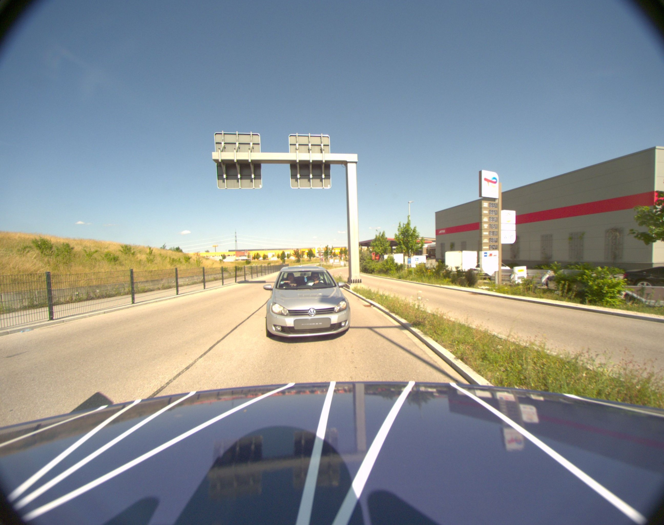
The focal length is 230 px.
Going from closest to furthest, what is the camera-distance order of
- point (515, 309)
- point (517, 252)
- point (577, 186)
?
point (515, 309) < point (577, 186) < point (517, 252)

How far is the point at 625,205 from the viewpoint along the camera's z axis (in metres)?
17.8

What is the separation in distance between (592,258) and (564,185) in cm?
713

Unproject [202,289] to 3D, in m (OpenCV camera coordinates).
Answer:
(-9.08, 1.68, 16.15)

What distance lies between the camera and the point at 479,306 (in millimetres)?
8363

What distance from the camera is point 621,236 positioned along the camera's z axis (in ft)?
59.3

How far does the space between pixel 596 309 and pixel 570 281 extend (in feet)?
6.15

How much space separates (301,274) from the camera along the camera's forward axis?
19.7 feet

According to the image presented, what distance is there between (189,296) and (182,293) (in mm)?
2668

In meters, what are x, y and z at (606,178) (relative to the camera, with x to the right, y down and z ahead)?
(21.99, -6.99, 18.77)

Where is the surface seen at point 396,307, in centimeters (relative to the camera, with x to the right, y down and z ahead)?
(182, 121, 673)

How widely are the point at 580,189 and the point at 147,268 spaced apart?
136 ft

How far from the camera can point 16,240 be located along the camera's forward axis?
1784cm

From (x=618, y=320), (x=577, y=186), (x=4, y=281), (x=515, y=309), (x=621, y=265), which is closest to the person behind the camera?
(x=618, y=320)

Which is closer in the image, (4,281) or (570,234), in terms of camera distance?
(4,281)

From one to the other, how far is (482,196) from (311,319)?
1217cm

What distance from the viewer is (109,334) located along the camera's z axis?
227 inches

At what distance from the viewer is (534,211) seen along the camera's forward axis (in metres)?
24.4

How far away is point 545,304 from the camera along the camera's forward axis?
26.9 feet

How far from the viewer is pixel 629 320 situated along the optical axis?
5.80 metres

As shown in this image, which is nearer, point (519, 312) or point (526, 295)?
point (519, 312)

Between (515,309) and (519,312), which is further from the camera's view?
(515,309)

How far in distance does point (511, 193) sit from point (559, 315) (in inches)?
1037
